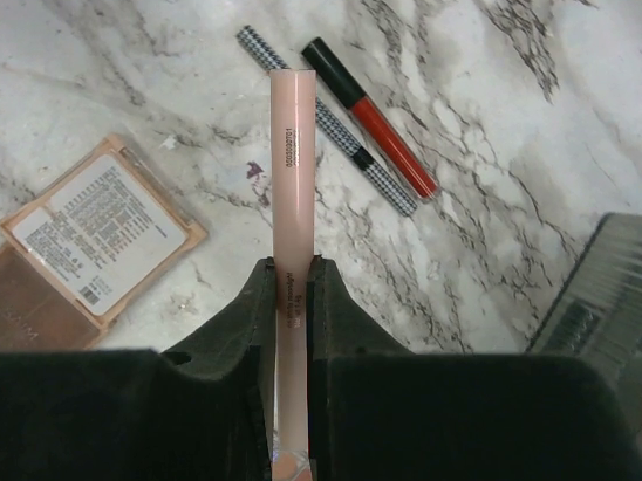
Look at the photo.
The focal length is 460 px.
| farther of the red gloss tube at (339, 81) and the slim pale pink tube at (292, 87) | the red gloss tube |
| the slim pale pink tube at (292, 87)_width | 1.1 centimeters |
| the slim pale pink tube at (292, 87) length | 11.6 centimeters |
